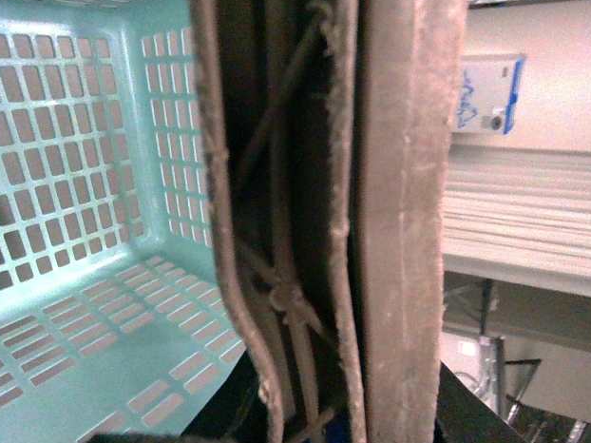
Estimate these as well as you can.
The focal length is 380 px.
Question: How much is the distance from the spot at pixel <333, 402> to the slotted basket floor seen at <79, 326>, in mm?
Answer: 274 mm

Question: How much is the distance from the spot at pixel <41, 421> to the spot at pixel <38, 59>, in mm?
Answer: 236 mm

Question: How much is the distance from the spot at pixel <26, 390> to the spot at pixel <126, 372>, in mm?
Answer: 60 mm

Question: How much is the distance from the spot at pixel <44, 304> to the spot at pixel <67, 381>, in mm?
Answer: 88 mm

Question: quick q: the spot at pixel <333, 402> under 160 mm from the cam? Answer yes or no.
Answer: yes

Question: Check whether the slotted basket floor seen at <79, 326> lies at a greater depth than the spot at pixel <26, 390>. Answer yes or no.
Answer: yes

